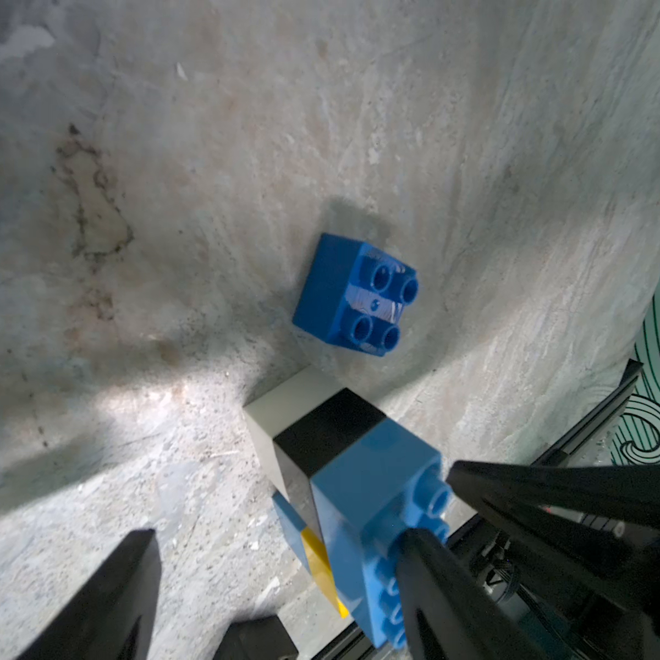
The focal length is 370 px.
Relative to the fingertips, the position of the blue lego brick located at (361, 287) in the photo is higher.
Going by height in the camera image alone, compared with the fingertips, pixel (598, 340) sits higher.
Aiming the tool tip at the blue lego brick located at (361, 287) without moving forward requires 26 mm right and 49 mm up.
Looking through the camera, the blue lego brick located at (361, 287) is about 113 mm away.
